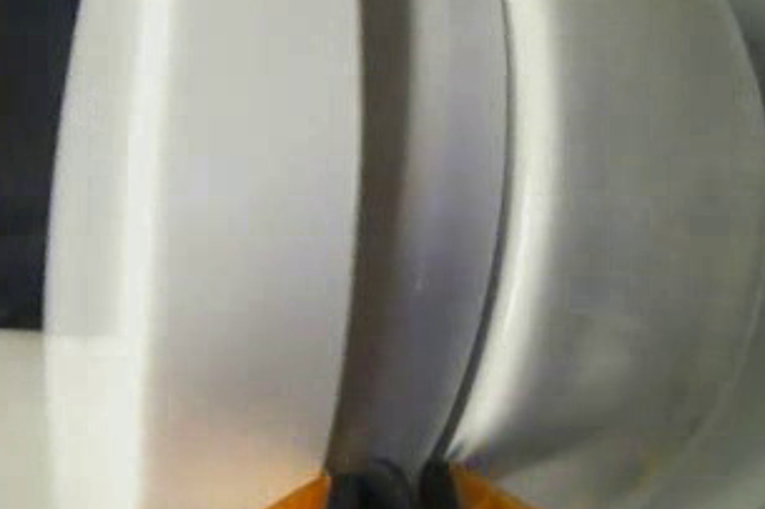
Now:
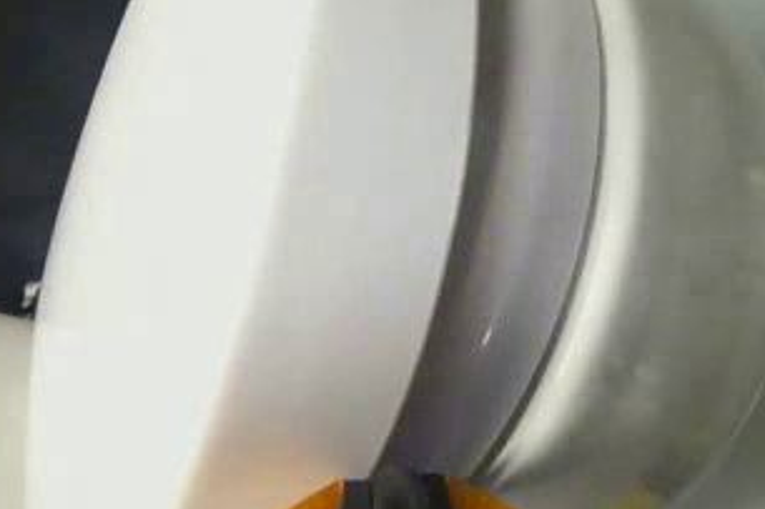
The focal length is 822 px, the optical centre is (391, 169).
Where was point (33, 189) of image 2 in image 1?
[51, 198]
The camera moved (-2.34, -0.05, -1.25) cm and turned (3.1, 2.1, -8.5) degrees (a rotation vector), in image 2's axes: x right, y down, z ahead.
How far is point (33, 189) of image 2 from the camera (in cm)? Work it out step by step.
In image 1: (51, 198)
Lens distortion: too large to triangulate
Depth by eye ≈ 111.8 cm
